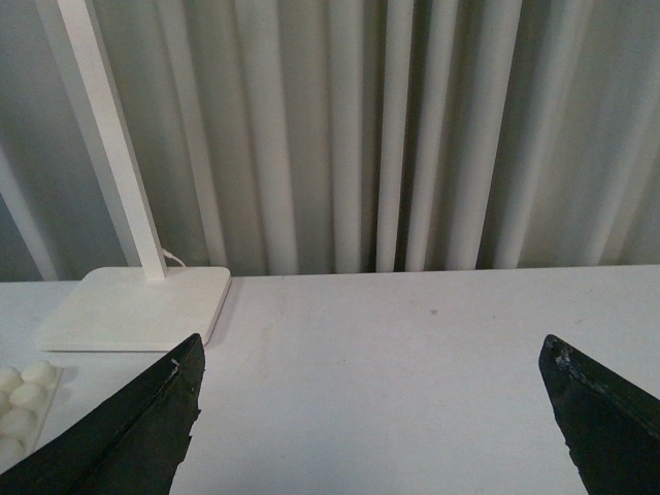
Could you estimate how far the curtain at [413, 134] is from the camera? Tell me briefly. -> Somewhere near 553 mm.
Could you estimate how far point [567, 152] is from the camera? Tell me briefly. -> Somewhere near 569 mm.
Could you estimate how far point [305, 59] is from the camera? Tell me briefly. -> Somewhere near 511 mm.
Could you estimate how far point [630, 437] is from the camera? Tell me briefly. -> Somewhere near 73 mm.
